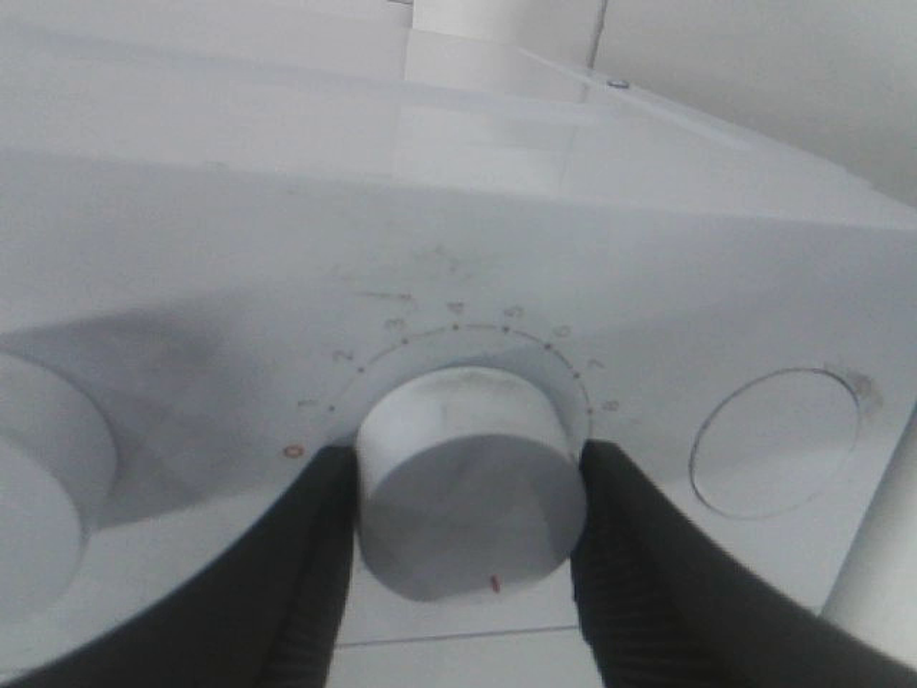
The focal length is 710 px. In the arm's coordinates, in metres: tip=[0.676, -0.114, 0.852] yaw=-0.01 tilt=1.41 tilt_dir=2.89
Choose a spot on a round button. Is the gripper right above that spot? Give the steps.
Round button: pixel (774, 443)
Spot straight below the gripper: (707, 486)
Offset right in the image ~ -0.001 m
Offset up in the image ~ 0.006 m
Image right, in the arm's axes = (cos(yaw), sin(yaw)) = (cos(-0.01), sin(-0.01)) = (1.000, -0.010)
Image up, in the arm's axes = (-sin(yaw), cos(yaw)) = (0.010, 1.000)
Move = offset right * image right + offset up * image up = -0.001 * (1.000, -0.010) + 0.006 * (0.010, 1.000) = (-0.001, 0.006) m
Goal = tip + move = (0.676, -0.114) + (-0.001, 0.006) = (0.675, -0.108) m
Length of the move = sqrt((-0.001)**2 + 0.006**2) = 0.006 m
Lined up (within 0.02 m)? 0.006 < 0.02, so yes
